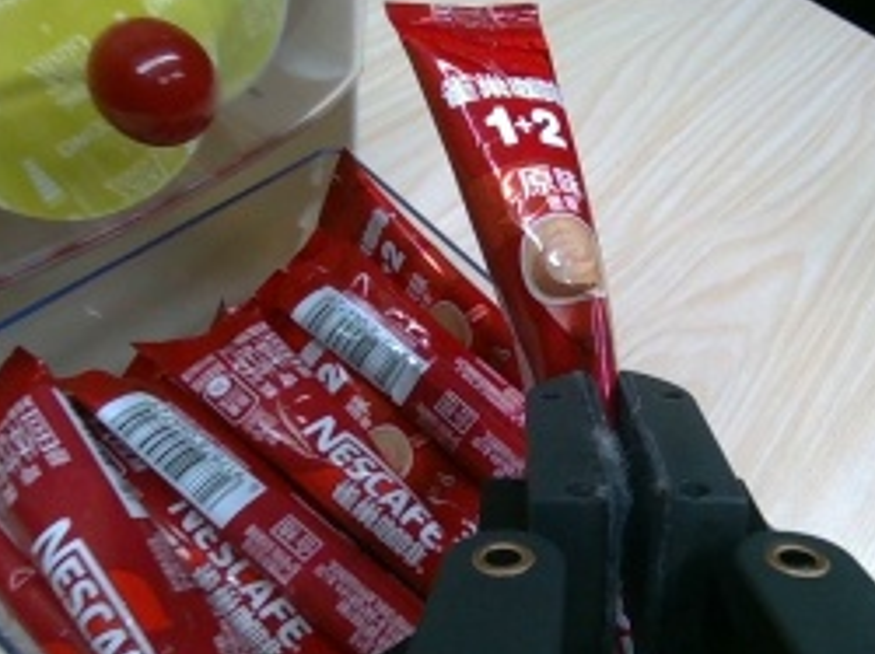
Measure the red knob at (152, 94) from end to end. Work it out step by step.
Actual size: about 1.7 cm
Endpoints: (152, 19), (152, 145)
Apparent size = 145 - 19 = 126 px
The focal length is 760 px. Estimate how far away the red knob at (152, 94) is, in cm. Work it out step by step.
Depth = focal length * actual size / apparent size = 760 * 1.7 / 126 = 10.3 cm
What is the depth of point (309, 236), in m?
0.20
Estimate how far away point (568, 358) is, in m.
0.11
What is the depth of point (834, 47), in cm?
44.0
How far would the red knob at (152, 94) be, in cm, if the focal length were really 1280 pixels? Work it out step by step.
Depth = focal length * actual size / apparent size = 1280 * 1.7 / 126 = 17.3 cm
